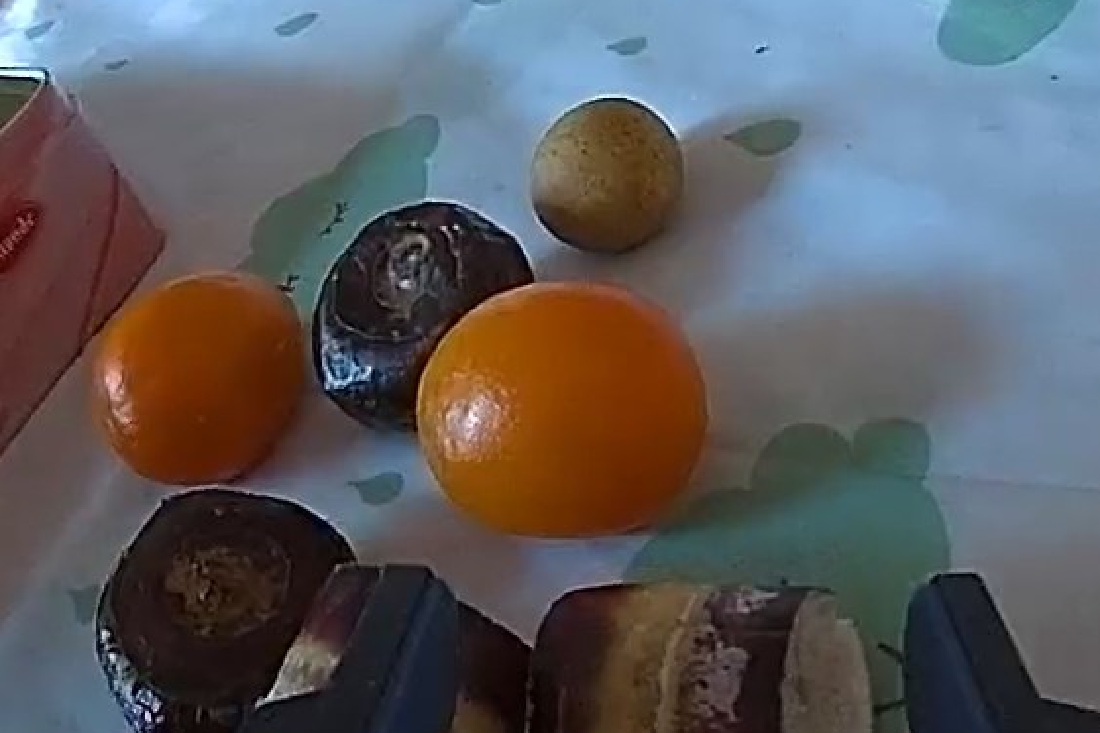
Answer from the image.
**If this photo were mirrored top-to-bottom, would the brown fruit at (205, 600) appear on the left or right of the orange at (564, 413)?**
Left

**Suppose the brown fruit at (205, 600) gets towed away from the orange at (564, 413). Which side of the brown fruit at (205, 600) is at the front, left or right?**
Left

